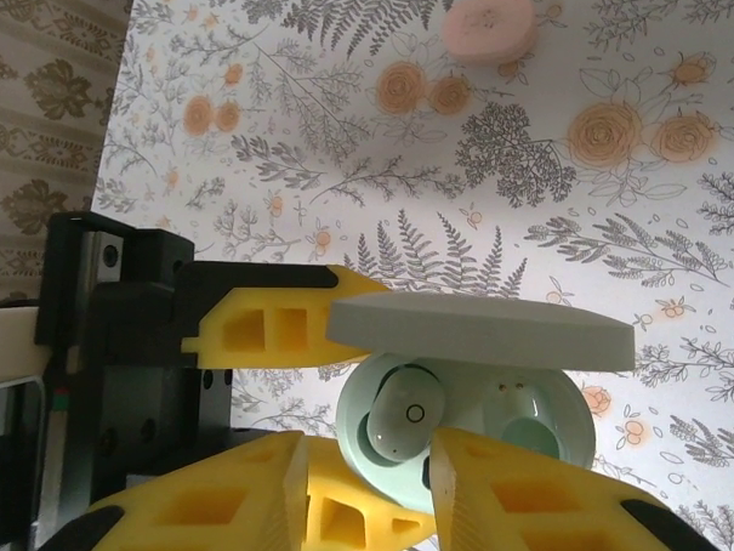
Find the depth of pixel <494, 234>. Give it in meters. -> 0.319
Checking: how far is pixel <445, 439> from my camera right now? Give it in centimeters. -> 8.3
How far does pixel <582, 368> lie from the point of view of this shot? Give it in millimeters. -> 78
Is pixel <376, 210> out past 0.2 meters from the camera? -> yes
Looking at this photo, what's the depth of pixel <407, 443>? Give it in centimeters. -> 10.7
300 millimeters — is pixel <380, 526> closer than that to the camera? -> yes
